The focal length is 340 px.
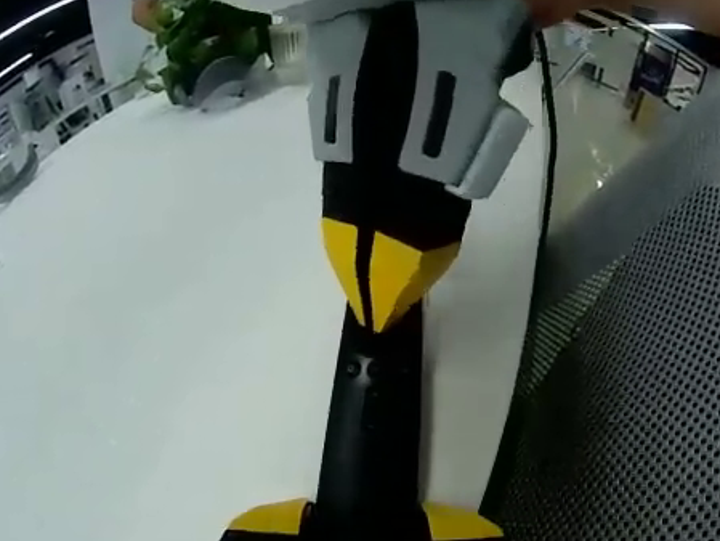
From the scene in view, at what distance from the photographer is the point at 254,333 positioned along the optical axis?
17.0cm

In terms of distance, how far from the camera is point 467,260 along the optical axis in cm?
20.4

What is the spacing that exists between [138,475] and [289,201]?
0.21m

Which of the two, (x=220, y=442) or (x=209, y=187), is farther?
(x=209, y=187)

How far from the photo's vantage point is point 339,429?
0.12m

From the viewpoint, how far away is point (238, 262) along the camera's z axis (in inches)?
8.24

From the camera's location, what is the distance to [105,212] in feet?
0.93

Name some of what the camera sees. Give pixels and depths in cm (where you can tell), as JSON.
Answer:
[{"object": "mesh chair", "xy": [703, 403]}, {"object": "slim black remote", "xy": [366, 451], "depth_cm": 11.2}]

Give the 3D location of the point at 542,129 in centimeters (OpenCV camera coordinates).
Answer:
(25.0, -21.1, 39.9)

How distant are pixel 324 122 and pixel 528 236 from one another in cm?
16.8

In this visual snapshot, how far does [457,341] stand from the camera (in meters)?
0.16

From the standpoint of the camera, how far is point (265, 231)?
0.756 ft

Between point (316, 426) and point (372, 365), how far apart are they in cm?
3.7

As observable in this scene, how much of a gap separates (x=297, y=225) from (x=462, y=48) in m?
0.17

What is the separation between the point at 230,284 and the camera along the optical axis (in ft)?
0.64

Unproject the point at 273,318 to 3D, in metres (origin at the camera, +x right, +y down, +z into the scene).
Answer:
(-0.046, 0.025, 0.176)

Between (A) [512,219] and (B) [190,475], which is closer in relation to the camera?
(B) [190,475]

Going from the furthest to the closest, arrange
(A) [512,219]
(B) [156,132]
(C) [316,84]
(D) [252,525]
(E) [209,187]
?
1. (B) [156,132]
2. (E) [209,187]
3. (A) [512,219]
4. (C) [316,84]
5. (D) [252,525]
